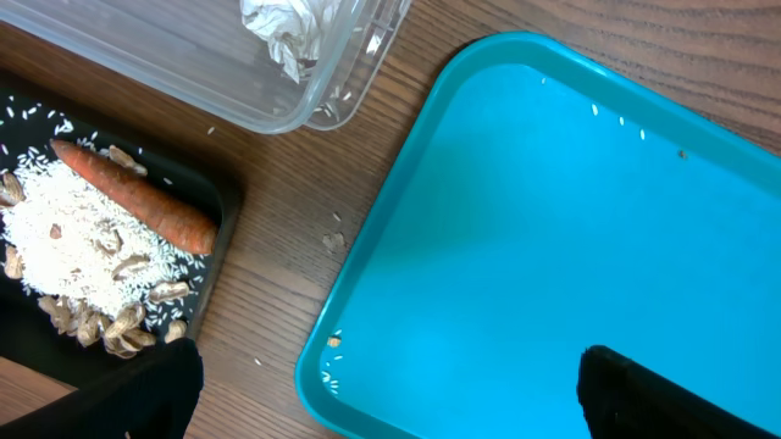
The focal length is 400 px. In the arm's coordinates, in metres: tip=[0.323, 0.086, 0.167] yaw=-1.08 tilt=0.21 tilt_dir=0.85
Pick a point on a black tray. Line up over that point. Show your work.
Black tray: at (50, 353)
Spot straight below the gripper: (411, 204)
Offset right in the picture ≈ -0.278 m
Offset up in the picture ≈ -0.125 m
Picture right, in the arm's axes = (cos(yaw), sin(yaw)) = (cos(-1.08), sin(-1.08)) = (0.471, -0.882)
Picture up, in the arm's axes = (-sin(yaw), cos(yaw)) = (0.882, 0.471)
Move = offset right × picture right + offset up × picture up = -0.278 × (0.471, -0.882) + (-0.125) × (0.882, 0.471) = (-0.241, 0.186) m
Goal = tip + move = (0.323, 0.086) + (-0.241, 0.186) = (0.082, 0.272) m
Distance to move = √((-0.241)² + 0.186²) = 0.304 m
Already lined up (within 0.02 m)? 0.304 ≥ 0.02, so no
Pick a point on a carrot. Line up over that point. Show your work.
Carrot: at (172, 218)
Spot straight below the gripper: (411, 204)
Offset right in the picture ≈ -0.149 m
Offset up in the picture ≈ -0.008 m
Picture right, in the arm's axes = (cos(yaw), sin(yaw)) = (cos(-1.08), sin(-1.08)) = (0.471, -0.882)
Picture up, in the arm's axes = (-sin(yaw), cos(yaw)) = (0.882, 0.471)
Move = offset right × picture right + offset up × picture up = -0.149 × (0.471, -0.882) + (-0.008) × (0.882, 0.471) = (-0.077, 0.128) m
Goal = tip + move = (0.323, 0.086) + (-0.077, 0.128) = (0.246, 0.214) m
Distance to move = √((-0.077)² + 0.128²) = 0.149 m
Already lined up (within 0.02 m)? 0.149 ≥ 0.02, so no
